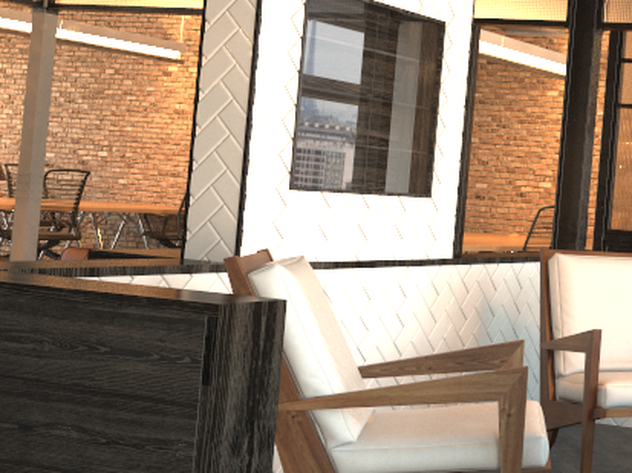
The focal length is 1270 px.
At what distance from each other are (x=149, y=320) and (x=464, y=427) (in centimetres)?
97

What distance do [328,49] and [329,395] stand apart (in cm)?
169

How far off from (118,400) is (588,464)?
2017mm

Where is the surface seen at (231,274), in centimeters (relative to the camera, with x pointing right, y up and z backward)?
(-21, -10, -393)

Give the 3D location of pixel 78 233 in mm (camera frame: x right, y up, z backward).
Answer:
(-1937, 42, -13147)

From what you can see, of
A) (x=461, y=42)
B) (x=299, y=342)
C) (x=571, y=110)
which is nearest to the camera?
(x=299, y=342)

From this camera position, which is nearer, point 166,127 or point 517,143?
point 517,143

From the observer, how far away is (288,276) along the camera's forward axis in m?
3.95

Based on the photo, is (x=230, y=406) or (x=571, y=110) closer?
(x=230, y=406)

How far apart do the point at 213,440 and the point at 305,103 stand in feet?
6.38

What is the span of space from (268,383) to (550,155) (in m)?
9.67

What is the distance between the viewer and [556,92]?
12797 millimetres

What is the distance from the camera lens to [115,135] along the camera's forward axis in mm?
16036

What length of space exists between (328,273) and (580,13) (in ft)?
9.63

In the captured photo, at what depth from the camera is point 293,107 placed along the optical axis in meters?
4.99

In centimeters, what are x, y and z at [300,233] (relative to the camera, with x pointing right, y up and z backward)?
(-5, 1, -509)

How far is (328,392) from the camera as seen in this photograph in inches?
154

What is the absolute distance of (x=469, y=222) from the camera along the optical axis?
43.9ft

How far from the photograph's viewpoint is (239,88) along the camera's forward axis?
4.85m

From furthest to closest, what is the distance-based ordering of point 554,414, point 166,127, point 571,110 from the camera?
point 166,127 > point 571,110 > point 554,414

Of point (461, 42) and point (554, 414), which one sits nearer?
point (554, 414)

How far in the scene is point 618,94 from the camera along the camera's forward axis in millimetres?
8372

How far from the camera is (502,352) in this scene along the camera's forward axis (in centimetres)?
442
